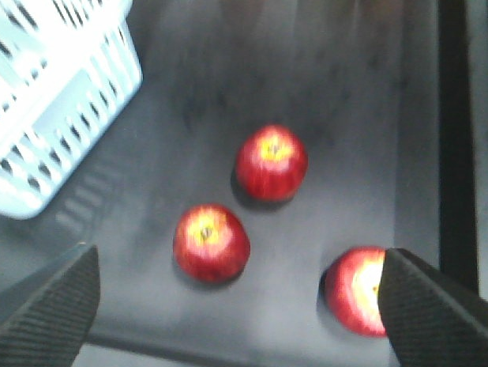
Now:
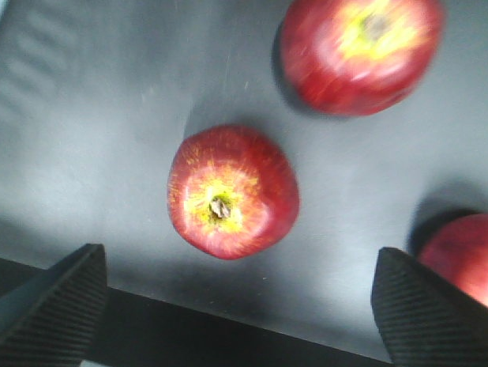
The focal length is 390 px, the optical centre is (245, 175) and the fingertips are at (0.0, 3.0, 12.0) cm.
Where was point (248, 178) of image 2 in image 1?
[221, 217]
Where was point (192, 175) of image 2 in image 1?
[192, 215]
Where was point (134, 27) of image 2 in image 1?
[154, 169]
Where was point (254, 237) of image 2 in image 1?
[225, 248]
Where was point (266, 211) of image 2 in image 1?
[231, 233]
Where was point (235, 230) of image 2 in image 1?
[215, 242]
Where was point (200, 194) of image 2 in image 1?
[196, 224]
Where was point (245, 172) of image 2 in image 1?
[220, 215]
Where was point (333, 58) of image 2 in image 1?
[258, 160]
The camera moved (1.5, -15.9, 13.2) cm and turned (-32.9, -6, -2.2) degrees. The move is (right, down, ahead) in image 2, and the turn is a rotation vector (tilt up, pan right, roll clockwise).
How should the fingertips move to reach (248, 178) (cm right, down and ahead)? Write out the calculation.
Match in image 1: (221, 217)
Lens distortion: small
With the camera's turn undone = (221, 217) rotated by (32.9, 6, 2.2) degrees = (266, -22)
Disparity in y = -22 - 178 = -200 px
Pixels from centre = -22 - 175 = -197 px
Depth = (focal length * move down - pixels from centre * move ahead) / disparity = (390 * (-15.9) - (-197) * 13.2) / (-200) = (-6201 - (-2600.4)) / (-200) = -3600.6 / (-200) = 18.0 cm
Right of the camera = (x - centre x) * depth / focal length = (248 - 245) * 18.0 / 390 = 0.1 cm
Down from the camera = (y - centre y) * depth / focal length = (178 - 175) * 18.0 / 390 = 0.1 cm
Offset = (right, down, depth) - fingertips = (0.1, 0.1, 18.0) - (0.0, 3.0, 12.0) = (0.1, -2.9, 6.0) cm
Would closing now pinch that exact spot? no
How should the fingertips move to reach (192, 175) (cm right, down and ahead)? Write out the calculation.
Match in image 1: (192, 215)
Lens distortion: small
With the camera's turn undone = (192, 215) rotated by (32.9, 6, 2.2) degrees = (234, -25)
Disparity in y = -25 - 175 = -200 px
Pixels from centre = -25 - 175 = -200 px
Depth = (focal length * move down - pixels from centre * move ahead) / disparity = (390 * (-15.9) - (-200) * 13.2) / (-200) = (-6201 - (-2640)) / (-200) = -3561 / (-200) = 17.8 cm
Right of the camera = (x - centre x) * depth / focal length = (192 - 245) * 17.8 / 390 = -2.4 cm
Down from the camera = (y - centre y) * depth / focal length = (175 - 175) * 17.8 / 390 = 0.0 cm
Offset = (right, down, depth) - fingertips = (-2.4, 0.0, 17.8) - (0.0, 3.0, 12.0) = (-2.4, -3.0, 5.8) cm
Would closing now pinch that exact spot? no
